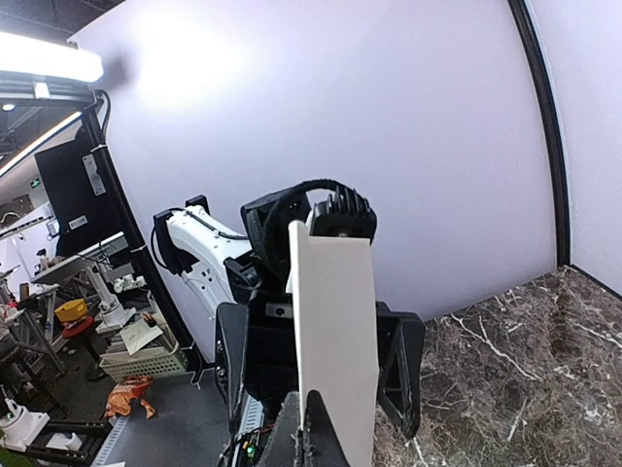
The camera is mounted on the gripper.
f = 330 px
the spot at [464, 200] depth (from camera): 26.7 inches
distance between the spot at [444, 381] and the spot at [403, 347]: 16.3 inches
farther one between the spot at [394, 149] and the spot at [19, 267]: the spot at [19, 267]
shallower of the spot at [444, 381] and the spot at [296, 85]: the spot at [444, 381]
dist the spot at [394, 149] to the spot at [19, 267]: 148.3 inches
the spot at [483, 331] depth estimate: 23.6 inches
